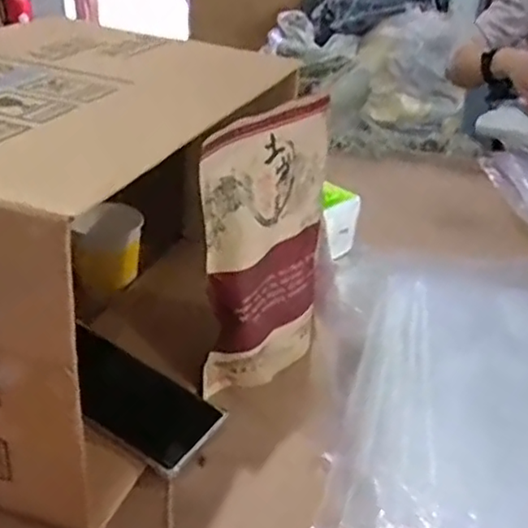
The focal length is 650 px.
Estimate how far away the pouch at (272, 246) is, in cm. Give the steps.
Opposite edges: (264, 111), (253, 386)
Physical size ≈ 23.7 cm
Size in the image = √((264 - 253)² + (386 - 111)²) = 275 px
Distance from the camera = focal length · physical size / size in the image = 650 · 23.7 / 275 = 56.0 cm
